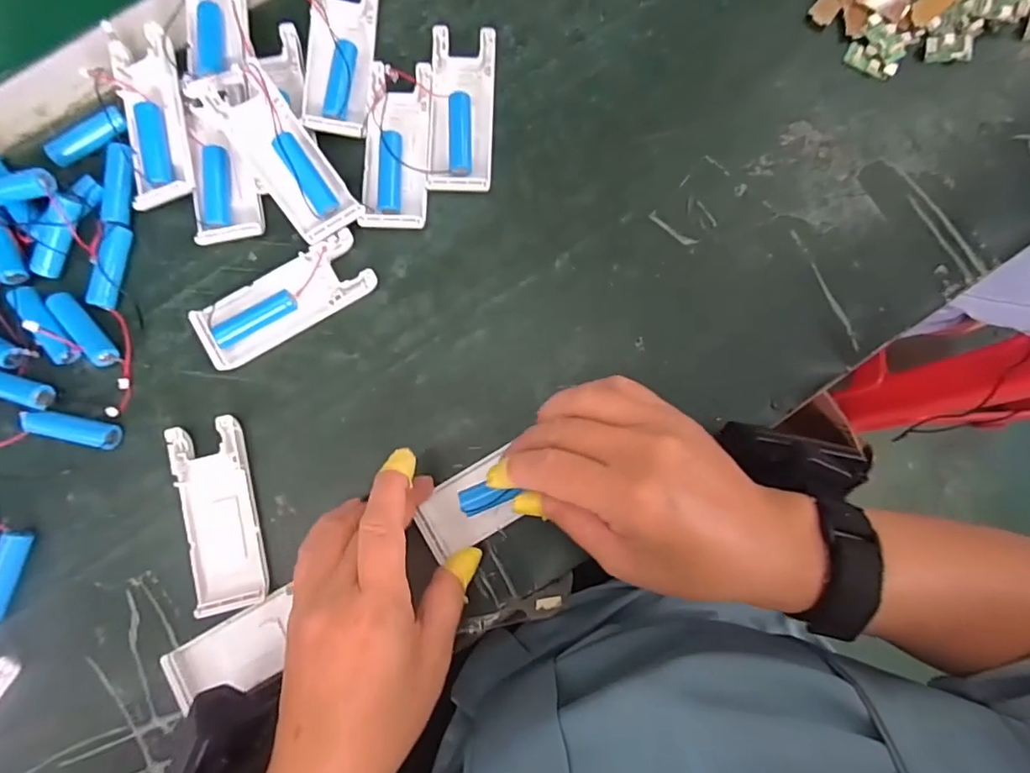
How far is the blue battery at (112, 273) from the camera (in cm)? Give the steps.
Opposite edges: (119, 224), (99, 307)
True span: about 5.2 cm
Span in the image = sqrt((119 - 99)^2 + (307 - 224)^2) = 85 px
Focal length: about 550 px
Distance from the camera = focal length * true span / span in the image = 550 * 5.2 / 85 = 33.6 cm
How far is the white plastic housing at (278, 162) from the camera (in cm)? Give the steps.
Opposite edges: (243, 66), (357, 218)
True span: about 11.2 cm
Span in the image = sqrt((357 - 243)^2 + (218 - 66)^2) = 190 px
Distance from the camera = focal length * true span / span in the image = 550 * 11.2 / 190 = 32.4 cm
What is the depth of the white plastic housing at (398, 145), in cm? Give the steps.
Opposite edges: (386, 64), (378, 228)
True span: about 10.1 cm
Span in the image = sqrt((386 - 378)^2 + (228 - 64)^2) = 164 px
Distance from the camera = focal length * true span / span in the image = 550 * 10.1 / 164 = 33.9 cm
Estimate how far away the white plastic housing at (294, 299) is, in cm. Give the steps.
Opposite edges: (209, 357), (371, 269)
True span: about 11.0 cm
Span in the image = sqrt((371 - 209)^2 + (357 - 269)^2) = 184 px
Distance from the camera = focal length * true span / span in the image = 550 * 11.0 / 184 = 32.9 cm
